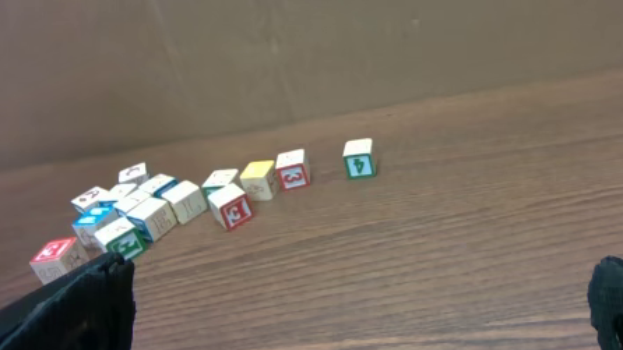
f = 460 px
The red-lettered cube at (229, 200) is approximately 3 centimetres in width.
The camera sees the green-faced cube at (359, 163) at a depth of 48 centimetres.
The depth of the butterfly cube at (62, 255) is 41 centimetres.
